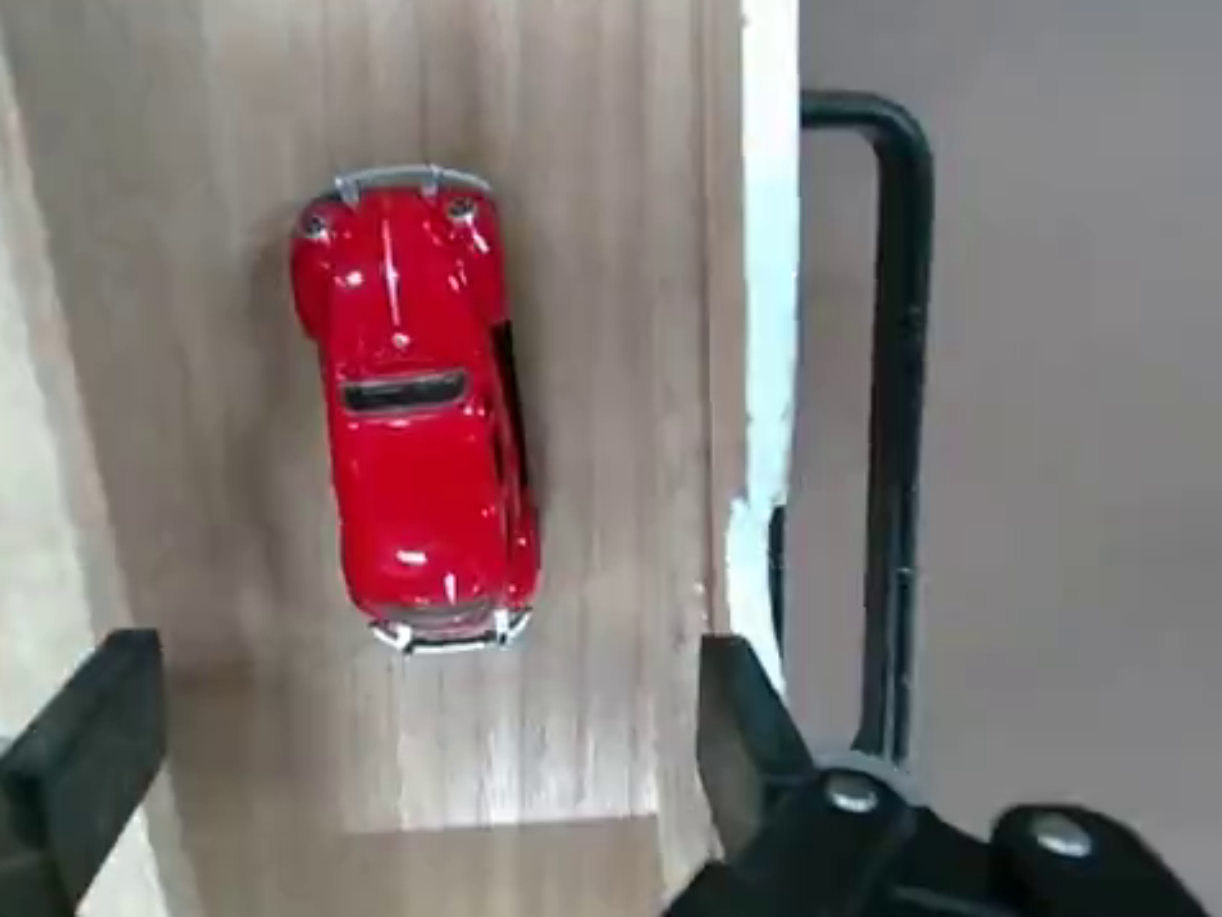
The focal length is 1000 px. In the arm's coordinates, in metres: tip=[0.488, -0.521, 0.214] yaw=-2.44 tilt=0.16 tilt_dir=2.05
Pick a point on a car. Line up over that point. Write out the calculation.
Car: at (413, 444)
Where the gripper would land: (462, 500)
Gap right in the image: about -0.010 m
Gap up in the image: about 0.013 m
Image right, in the arm's axes = (cos(yaw), sin(yaw)) = (cos(-2.44), sin(-2.44)) = (-0.764, -0.645)
Image up, in the arm's axes = (-sin(yaw), cos(yaw)) = (0.645, -0.764)
Move = gap right * image right + gap up * image up = -0.010 * (-0.764, -0.645) + 0.013 * (0.645, -0.764) = (0.016, -0.003) m
New position = tip + move = (0.488, -0.521) + (0.016, -0.003) = (0.504, -0.524) m
Length of the move = sqrt(0.016^2 + (-0.003)^2) = 0.016 m
Lined up already (within 0.02 m)? 0.016 < 0.02, so yes
